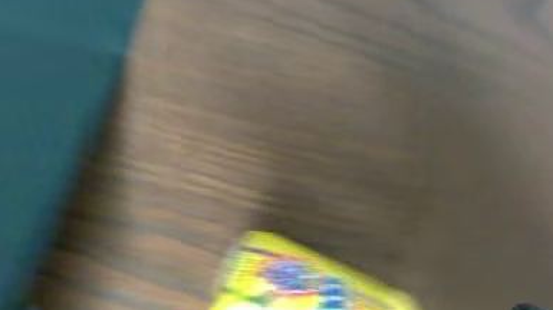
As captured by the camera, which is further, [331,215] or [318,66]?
[318,66]

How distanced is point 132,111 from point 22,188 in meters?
0.083

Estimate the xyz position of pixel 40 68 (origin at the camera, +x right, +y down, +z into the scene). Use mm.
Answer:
(-124, -46, 245)

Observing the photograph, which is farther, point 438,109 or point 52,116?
point 438,109

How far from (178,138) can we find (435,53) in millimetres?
185

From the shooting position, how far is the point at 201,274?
24.9cm

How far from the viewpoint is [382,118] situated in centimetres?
30.0

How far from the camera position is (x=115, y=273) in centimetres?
23.9

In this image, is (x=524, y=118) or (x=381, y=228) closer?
(x=381, y=228)

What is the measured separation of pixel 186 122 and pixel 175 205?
4.9 cm

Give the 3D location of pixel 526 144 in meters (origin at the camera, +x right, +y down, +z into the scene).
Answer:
(0.171, -0.007, 0.321)

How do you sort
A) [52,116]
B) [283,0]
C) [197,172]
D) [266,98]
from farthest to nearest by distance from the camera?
[283,0]
[266,98]
[197,172]
[52,116]

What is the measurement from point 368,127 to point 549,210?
0.447 feet

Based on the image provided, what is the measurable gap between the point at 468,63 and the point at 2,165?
0.957 ft

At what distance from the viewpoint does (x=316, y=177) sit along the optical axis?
279mm

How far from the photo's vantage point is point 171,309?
0.790ft

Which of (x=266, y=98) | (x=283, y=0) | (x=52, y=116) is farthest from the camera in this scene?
(x=283, y=0)

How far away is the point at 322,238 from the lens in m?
0.270

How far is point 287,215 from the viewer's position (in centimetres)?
26.9

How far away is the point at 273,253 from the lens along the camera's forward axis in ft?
0.688

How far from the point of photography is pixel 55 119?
0.226 m

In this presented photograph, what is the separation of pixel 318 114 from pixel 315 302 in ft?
0.416

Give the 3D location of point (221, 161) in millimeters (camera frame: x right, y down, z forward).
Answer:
(-32, 4, 269)
